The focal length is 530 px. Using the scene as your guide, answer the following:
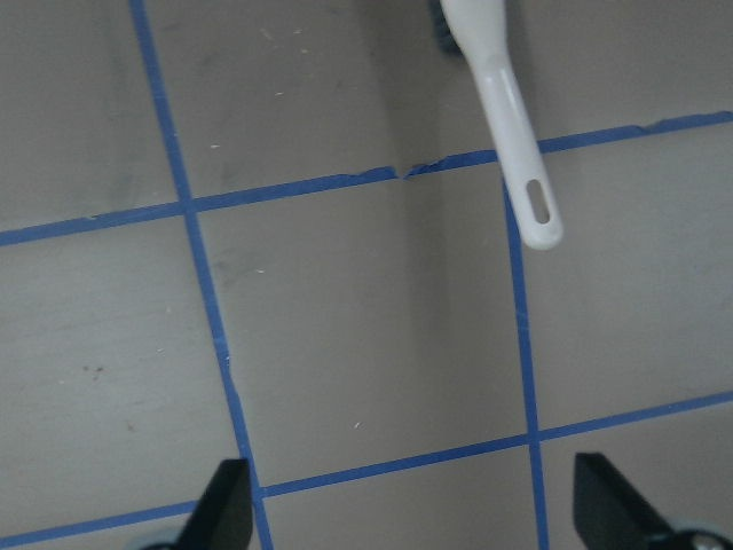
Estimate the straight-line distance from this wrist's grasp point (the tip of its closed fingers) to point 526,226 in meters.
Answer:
0.202

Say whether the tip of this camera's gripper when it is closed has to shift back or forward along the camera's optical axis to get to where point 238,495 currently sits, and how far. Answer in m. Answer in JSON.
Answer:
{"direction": "back", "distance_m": 0.027}

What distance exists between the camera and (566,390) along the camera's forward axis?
0.444m

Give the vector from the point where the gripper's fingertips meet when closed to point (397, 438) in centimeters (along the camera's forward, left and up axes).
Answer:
(27.9, -1.3, -7.6)

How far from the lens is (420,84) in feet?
1.241

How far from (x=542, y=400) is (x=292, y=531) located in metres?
0.238

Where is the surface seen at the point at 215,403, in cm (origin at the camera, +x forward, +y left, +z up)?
(41.8, 11.9, -10.0)

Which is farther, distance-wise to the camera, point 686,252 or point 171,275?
point 686,252

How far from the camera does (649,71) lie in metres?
0.391

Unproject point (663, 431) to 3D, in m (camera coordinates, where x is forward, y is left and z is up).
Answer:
(0.462, -0.258, -0.135)

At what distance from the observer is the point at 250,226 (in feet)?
1.278

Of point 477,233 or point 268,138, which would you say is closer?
point 268,138

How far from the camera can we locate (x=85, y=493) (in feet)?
1.391

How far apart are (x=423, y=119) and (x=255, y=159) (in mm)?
124

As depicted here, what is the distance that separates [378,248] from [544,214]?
12.9 centimetres

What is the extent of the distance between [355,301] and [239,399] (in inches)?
4.72

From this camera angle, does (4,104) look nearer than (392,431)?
Yes

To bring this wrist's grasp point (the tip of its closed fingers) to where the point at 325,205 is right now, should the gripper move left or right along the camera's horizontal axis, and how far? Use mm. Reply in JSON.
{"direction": "left", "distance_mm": 43}

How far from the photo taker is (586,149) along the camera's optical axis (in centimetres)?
40.0

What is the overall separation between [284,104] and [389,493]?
0.323 meters

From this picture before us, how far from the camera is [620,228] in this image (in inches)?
16.41

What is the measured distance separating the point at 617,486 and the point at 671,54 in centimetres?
37.8

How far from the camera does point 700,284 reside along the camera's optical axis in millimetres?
434

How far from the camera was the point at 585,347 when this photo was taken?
43.7 centimetres

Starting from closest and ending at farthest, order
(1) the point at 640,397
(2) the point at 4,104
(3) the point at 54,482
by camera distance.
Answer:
(2) the point at 4,104
(3) the point at 54,482
(1) the point at 640,397

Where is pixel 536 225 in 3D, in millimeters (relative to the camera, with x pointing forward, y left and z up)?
(319, -101, 31)

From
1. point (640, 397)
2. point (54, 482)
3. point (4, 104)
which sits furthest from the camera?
point (640, 397)
